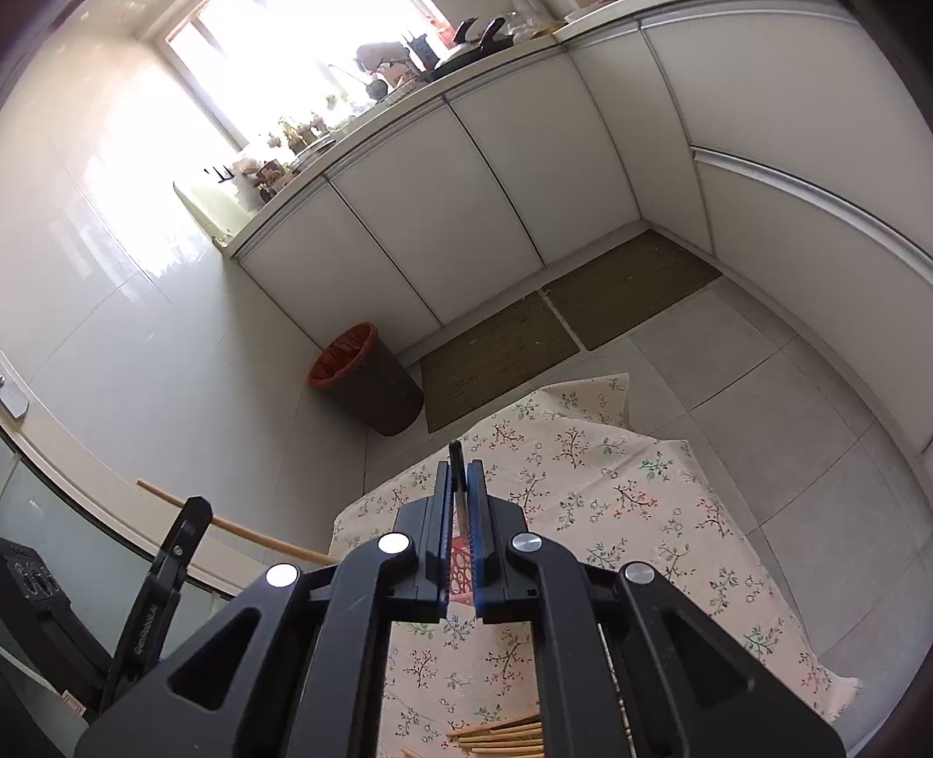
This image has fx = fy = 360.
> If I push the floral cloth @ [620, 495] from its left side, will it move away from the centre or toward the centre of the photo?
away from the centre
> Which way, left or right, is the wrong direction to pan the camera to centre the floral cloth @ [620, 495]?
left
